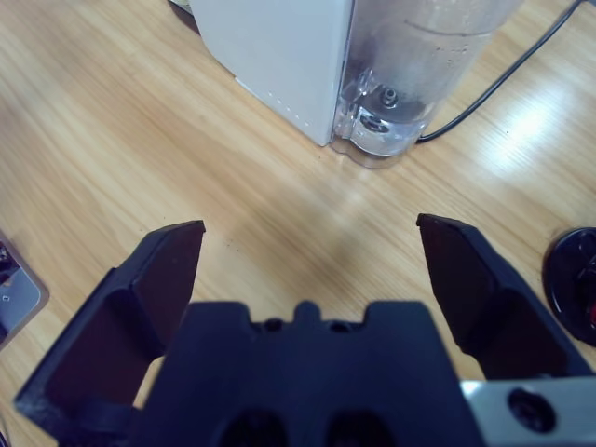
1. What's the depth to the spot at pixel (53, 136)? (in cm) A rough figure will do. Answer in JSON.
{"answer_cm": 28}
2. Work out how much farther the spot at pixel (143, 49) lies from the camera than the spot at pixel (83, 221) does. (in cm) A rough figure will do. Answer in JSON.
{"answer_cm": 5}
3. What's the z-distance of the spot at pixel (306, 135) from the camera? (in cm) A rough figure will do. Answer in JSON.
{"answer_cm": 28}
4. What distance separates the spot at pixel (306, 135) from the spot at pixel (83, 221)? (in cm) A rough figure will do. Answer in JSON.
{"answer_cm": 23}
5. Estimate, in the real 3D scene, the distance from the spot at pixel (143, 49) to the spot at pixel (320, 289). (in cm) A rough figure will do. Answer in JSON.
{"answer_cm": 33}
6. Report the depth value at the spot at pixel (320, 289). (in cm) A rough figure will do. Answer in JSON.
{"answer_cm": 24}
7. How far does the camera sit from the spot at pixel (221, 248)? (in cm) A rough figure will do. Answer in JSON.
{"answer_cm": 25}
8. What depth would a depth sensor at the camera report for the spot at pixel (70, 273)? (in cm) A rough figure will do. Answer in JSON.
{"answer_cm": 24}
